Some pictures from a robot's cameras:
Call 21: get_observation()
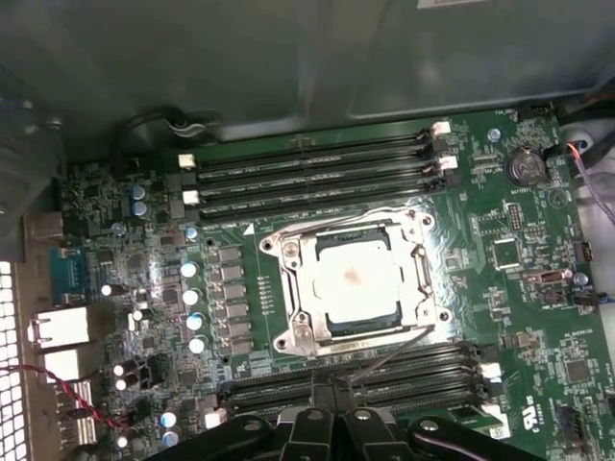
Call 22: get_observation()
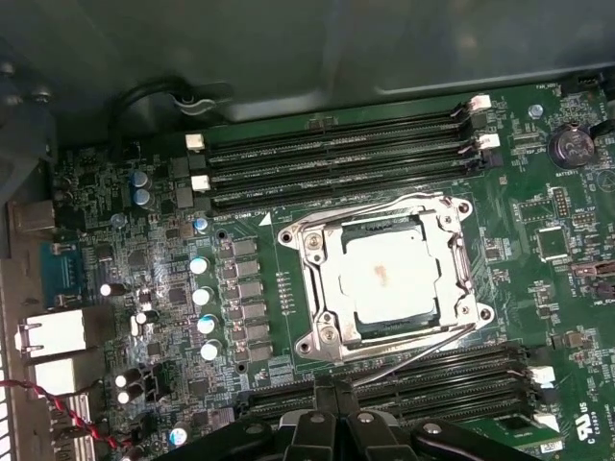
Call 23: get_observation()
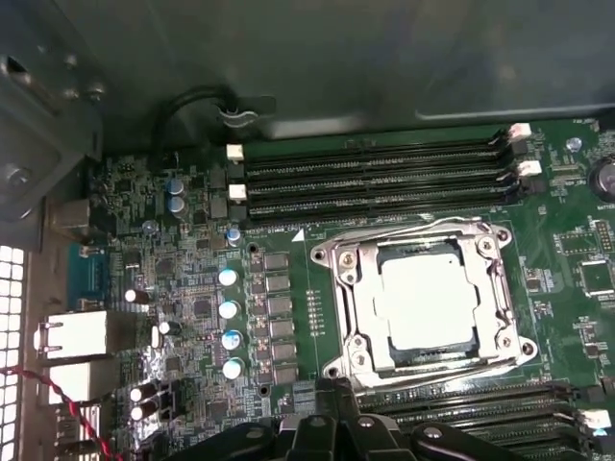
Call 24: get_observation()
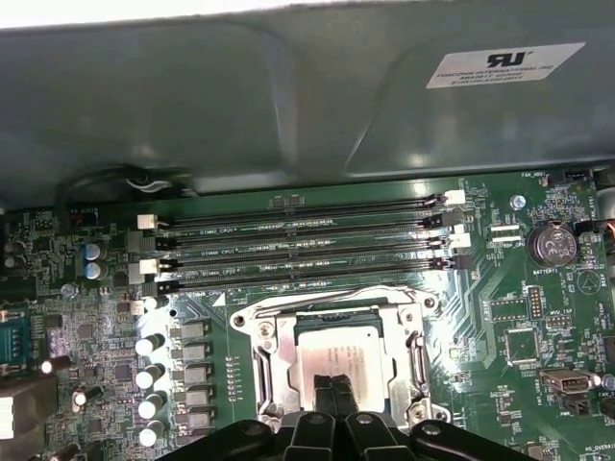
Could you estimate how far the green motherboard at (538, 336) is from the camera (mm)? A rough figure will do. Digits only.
190
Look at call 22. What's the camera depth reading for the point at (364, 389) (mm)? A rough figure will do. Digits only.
185
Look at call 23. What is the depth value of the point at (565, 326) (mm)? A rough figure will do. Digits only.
184
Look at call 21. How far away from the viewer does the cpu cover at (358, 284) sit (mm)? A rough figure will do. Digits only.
211
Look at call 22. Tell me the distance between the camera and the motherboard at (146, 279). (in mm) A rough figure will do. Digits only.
188
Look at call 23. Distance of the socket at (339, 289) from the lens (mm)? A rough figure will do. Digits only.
181
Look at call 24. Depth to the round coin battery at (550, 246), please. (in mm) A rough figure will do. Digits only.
188
